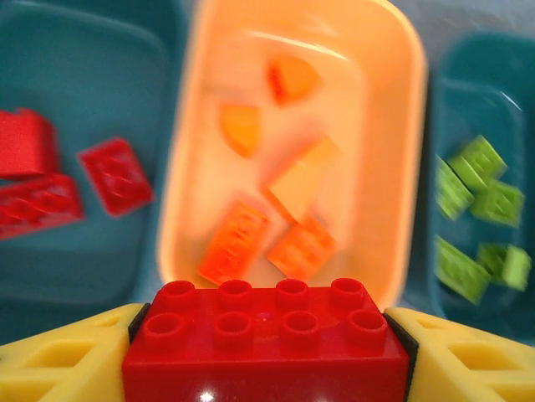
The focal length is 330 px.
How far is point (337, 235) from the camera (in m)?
0.29
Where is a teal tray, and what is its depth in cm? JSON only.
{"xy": [95, 64], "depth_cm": 25.2}
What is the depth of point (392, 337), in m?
0.08
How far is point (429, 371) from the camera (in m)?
0.07
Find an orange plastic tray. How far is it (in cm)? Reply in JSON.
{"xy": [363, 46], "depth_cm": 27.8}
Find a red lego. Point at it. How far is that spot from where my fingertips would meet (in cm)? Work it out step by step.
Where the fingertips would meet: at (267, 323), depth ≈ 9.4 cm
Red lego: at (294, 341), depth ≈ 7.2 cm
Forward = object depth - fingertip depth = 7.2 - 9.4 = -2.2 cm
Right of the fingertips ≈ 0.6 cm
Down from the fingertips ≈ -0.4 cm
Total distance = √(forward² + right² + down²) = √((-2.2)² + 0.6² + (-0.4)²) = 2.3 cm
